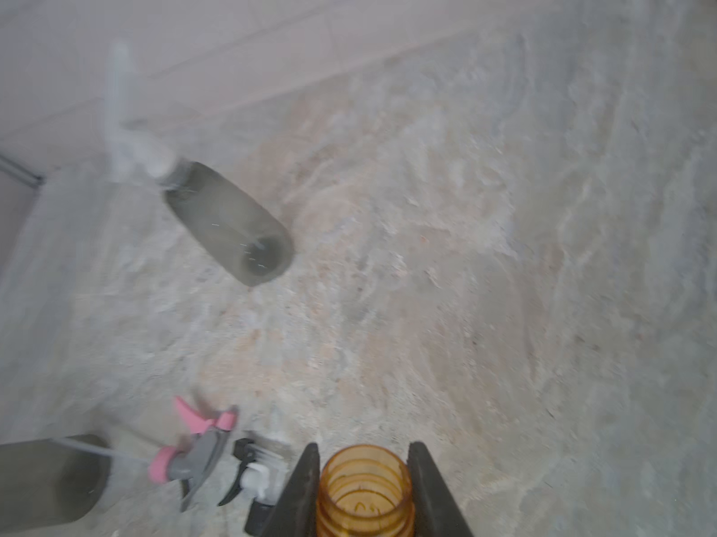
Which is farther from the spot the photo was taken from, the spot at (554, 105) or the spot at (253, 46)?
The spot at (253, 46).
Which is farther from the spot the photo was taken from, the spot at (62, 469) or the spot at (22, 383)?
The spot at (22, 383).
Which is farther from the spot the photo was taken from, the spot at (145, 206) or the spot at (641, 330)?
The spot at (145, 206).
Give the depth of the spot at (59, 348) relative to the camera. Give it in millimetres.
Roughly 446mm.
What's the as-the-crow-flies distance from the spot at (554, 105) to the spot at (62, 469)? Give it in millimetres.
Roughly 656mm.
